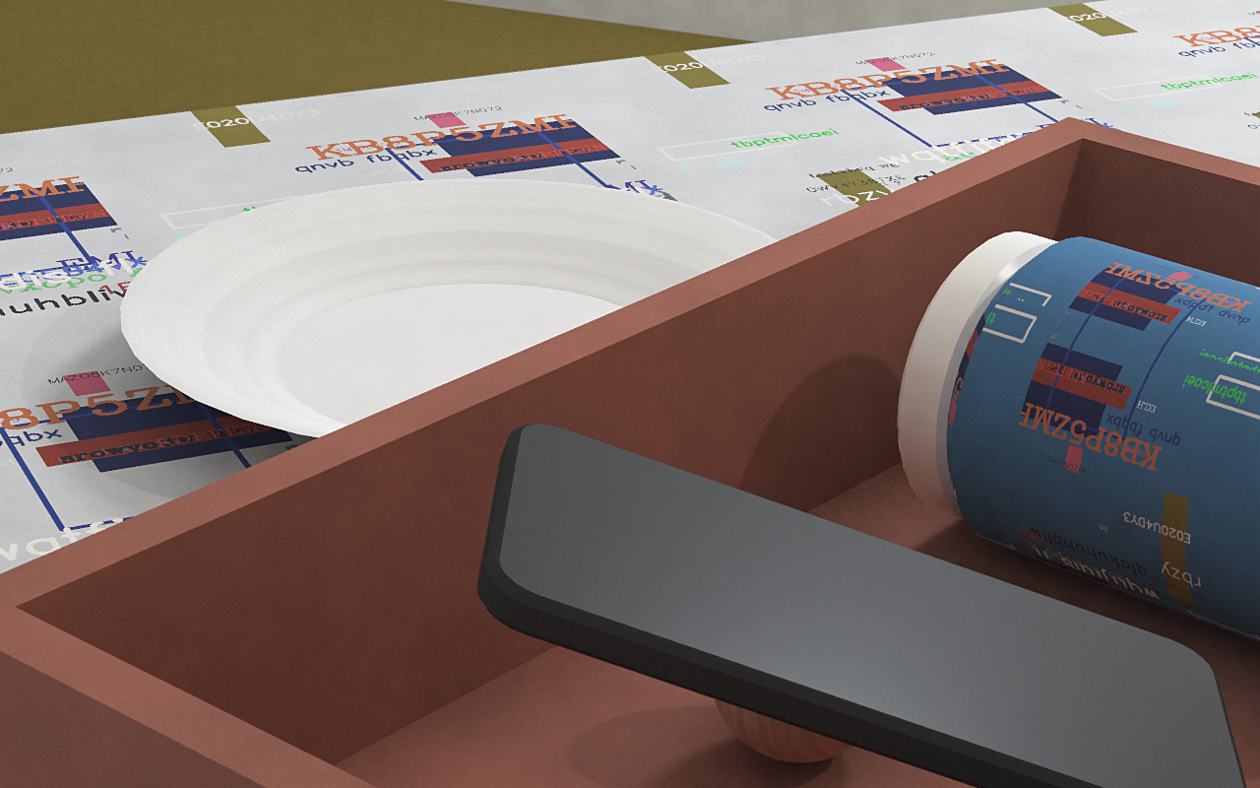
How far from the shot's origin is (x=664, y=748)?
0.680 meters

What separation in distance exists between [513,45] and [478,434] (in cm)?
309.0

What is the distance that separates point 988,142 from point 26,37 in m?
2.820

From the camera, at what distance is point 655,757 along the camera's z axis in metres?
0.676

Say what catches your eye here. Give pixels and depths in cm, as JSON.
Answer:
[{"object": "jar", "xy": [1096, 419], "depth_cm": 71.0}, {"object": "plate", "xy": [402, 289], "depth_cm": 92.3}]

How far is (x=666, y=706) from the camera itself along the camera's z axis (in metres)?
0.697

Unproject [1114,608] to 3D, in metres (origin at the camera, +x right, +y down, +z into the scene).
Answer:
(0.119, 0.052, 0.745)

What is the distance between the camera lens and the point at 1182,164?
2.713 feet

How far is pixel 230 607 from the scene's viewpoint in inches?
24.85

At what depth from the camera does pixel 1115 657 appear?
60.4 cm

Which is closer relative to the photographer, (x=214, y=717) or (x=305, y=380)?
(x=214, y=717)

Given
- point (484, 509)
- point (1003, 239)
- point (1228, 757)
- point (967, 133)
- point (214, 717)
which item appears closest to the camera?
point (214, 717)

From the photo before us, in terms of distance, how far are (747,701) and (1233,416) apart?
0.627ft

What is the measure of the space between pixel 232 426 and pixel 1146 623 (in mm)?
260

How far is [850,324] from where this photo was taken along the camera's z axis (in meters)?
0.781

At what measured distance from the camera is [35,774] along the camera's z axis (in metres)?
0.573

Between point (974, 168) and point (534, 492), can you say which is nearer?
point (534, 492)

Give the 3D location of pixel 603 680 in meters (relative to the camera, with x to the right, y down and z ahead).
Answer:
(-0.006, 0.067, 0.708)
